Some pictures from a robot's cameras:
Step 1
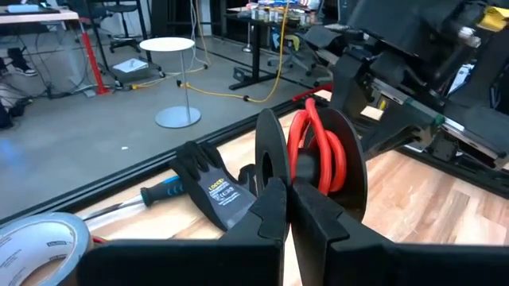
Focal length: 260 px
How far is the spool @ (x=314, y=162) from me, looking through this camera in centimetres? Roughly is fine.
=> 13 centimeters.
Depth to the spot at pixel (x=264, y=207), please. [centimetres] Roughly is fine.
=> 8 centimeters.
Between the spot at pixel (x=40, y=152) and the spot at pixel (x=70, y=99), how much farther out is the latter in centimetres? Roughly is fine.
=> 78 centimeters.
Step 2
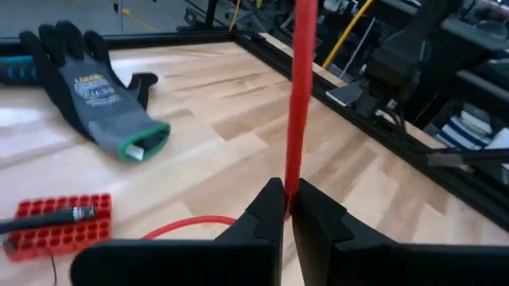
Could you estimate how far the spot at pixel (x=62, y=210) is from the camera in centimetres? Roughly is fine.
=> 20 centimeters.
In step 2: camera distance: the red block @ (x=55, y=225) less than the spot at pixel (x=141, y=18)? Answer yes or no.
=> Yes.
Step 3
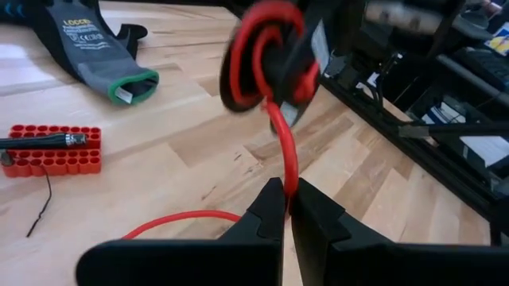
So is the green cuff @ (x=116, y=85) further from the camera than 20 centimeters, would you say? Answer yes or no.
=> Yes.
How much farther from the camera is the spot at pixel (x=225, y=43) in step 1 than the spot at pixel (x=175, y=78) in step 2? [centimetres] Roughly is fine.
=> 451 centimeters.
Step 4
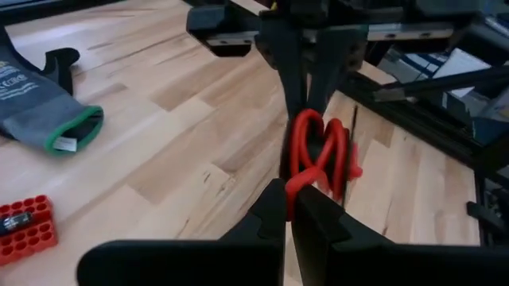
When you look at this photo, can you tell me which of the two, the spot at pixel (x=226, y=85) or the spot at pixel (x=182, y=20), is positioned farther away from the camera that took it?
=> The spot at pixel (x=182, y=20).
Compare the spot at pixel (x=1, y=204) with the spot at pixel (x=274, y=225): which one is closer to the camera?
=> The spot at pixel (x=274, y=225).
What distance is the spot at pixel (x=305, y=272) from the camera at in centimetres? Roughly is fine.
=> 8 centimeters.
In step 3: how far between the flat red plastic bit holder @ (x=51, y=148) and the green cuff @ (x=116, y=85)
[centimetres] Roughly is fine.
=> 9 centimeters.
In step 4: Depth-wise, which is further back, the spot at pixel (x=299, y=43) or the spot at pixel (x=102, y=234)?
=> The spot at pixel (x=102, y=234).
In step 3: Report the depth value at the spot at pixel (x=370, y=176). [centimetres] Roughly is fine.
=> 41 centimeters.
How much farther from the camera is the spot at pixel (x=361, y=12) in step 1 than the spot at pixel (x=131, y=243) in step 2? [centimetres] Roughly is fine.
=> 12 centimeters.
